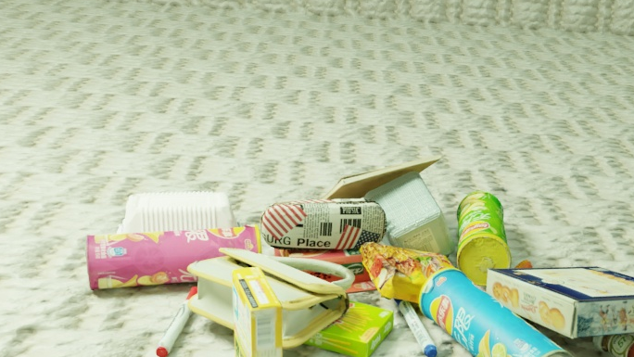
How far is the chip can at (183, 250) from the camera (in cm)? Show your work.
Edge pixels: (87, 261), (262, 250)
Actual size across the line of sight ≈ 22.2 cm
Apparent size = sqrt((262 - 87)^2 + (261 - 250)^2) = 175 px
Focal length ≈ 850 px
Depth = focal length * actual size / apparent size = 850 * 22.2 / 175 = 107.8 cm
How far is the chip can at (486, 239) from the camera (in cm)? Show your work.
Edge pixels: (469, 193), (485, 286)
Actual size across the line of sight ≈ 13.2 cm
Apparent size = sqrt((485 - 469)^2 + (286 - 193)^2) = 94 px
Depth = focal length * actual size / apparent size = 850 * 13.2 / 94 = 119.4 cm
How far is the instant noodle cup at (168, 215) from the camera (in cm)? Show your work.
Edge pixels: (125, 213), (231, 209)
Actual size across the line of sight ≈ 14.8 cm
Apparent size = sqrt((231 - 125)^2 + (213 - 209)^2) = 106 px
Depth = focal length * actual size / apparent size = 850 * 14.8 / 106 = 118.7 cm
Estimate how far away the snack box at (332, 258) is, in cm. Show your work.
Edge pixels: (277, 249), (366, 292)
Actual size across the line of sight ≈ 13.2 cm
Apparent size = sqrt((366 - 277)^2 + (292 - 249)^2) = 99 px
Depth = focal length * actual size / apparent size = 850 * 13.2 / 99 = 113.3 cm
